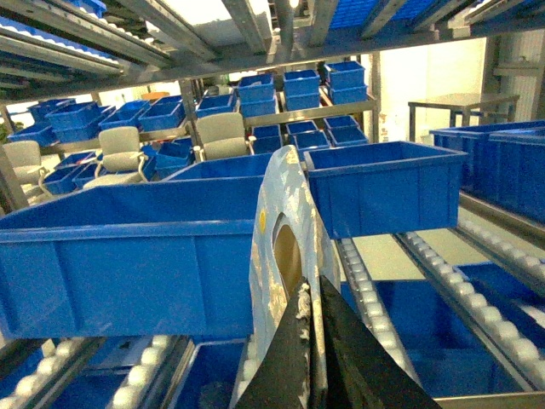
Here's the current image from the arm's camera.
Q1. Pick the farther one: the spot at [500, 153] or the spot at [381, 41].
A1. The spot at [381, 41]

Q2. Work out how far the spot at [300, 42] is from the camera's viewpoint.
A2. 1009 millimeters

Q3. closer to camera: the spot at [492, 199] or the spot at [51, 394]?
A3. The spot at [51, 394]

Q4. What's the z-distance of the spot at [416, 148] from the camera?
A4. 923 millimeters

